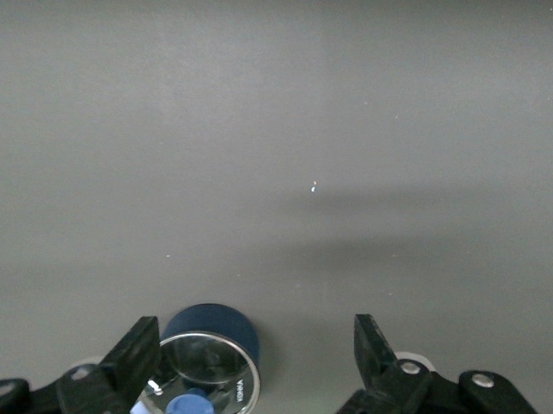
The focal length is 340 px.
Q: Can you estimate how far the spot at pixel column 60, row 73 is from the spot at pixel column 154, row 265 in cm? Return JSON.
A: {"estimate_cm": 29.0}
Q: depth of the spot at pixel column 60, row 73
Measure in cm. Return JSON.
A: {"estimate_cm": 43.5}
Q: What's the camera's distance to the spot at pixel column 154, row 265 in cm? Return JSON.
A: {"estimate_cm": 50.9}
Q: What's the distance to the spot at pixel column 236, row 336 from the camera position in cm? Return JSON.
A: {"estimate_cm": 47.6}
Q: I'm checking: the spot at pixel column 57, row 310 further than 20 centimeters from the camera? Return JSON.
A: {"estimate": true}
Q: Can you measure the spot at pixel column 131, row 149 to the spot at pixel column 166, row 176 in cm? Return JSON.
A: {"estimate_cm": 5.8}
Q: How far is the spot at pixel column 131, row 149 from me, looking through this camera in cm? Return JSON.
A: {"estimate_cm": 46.2}
